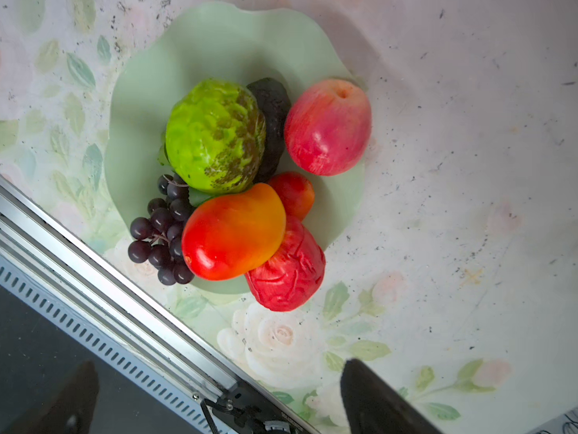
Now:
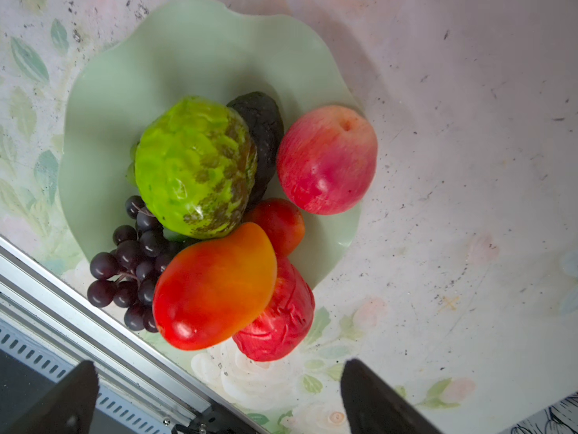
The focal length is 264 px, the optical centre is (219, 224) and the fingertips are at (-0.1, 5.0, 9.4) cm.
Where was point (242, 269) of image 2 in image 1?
[254, 212]
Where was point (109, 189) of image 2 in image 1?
[144, 170]
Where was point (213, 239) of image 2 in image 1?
[230, 194]
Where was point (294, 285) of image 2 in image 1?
[303, 238]
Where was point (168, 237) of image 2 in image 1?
[193, 203]
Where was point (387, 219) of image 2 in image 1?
[399, 192]
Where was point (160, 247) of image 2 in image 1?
[187, 212]
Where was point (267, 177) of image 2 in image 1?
[278, 151]
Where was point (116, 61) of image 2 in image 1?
[149, 59]
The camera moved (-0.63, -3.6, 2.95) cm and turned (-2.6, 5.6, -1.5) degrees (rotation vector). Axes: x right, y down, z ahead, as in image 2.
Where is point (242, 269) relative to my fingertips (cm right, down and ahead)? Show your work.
In image 1: (254, 212)
Lens distortion: small
Corrected for the turn = (254, 212) rotated by (2.6, -5.6, 1.5) degrees = (229, 201)
Parallax in y = 201 − 269 = -68 px
Pixels from centre = 201 − 224 = -23 px
Depth = (focal length × move down − pixels from centre × move ahead) ÷ parallax = (264 × (-3.6) − (-23) × 2.95) ÷ (-68) = (-950.4 − (-67.85)) ÷ (-68) = -882.55 ÷ (-68) = 13.0 cm
Right of the camera = (x − centre x) × depth ÷ focal length = (242 − 219) × 13.0 ÷ 264 = 1.1 cm
Down from the camera = (y − centre y) × depth ÷ focal length = (269 − 224) × 13.0 ÷ 264 = 2.2 cm
Offset = (right, down, depth) − fingertips = (1.1, 2.2, 13.0) − (-0.1, 5.0, 9.4) = (1.2, -2.8, 3.6) cm
If I closed now, would that point be between the fingertips? no
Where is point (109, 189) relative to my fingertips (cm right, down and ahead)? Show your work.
In image 1: (144, 170)
Lens distortion: small
Corrected for the turn = (144, 170) rotated by (2.6, -5.6, 1.5) degrees = (116, 153)
Parallax in y = 153 − 189 = -36 px
Pixels from centre = 153 − 224 = -71 px
Depth = (focal length × move down − pixels from centre × move ahead) ÷ parallax = (264 × (-3.6) − (-71) × 2.95) ÷ (-36) = (-950.4 − (-209.45)) ÷ (-36) = -740.95 ÷ (-36) = 20.6 cm
Right of the camera ≈ -8.6 cm
Down from the camera ≈ -2.5 cm
Offset = (right, down, depth) − fingertips = (-8.6, -2.5, 20.6) − (-0.1, 5.0, 9.4) = (-8.5, -7.5, 11.2) cm
If I closed now, would that point be between the fingertips? no
